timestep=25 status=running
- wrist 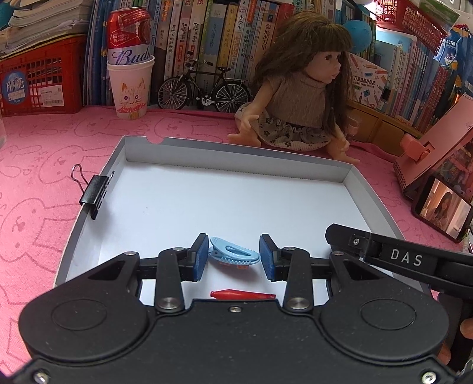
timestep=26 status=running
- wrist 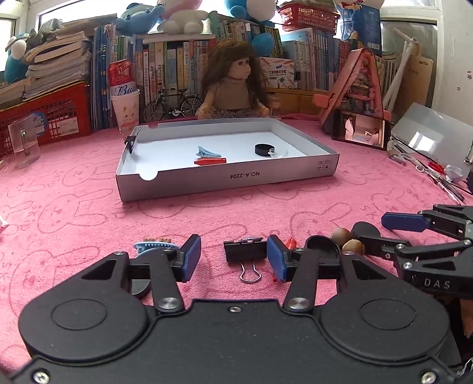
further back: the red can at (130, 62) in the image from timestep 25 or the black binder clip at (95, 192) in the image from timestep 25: The red can.
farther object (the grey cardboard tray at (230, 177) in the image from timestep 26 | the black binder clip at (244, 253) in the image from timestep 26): The grey cardboard tray.
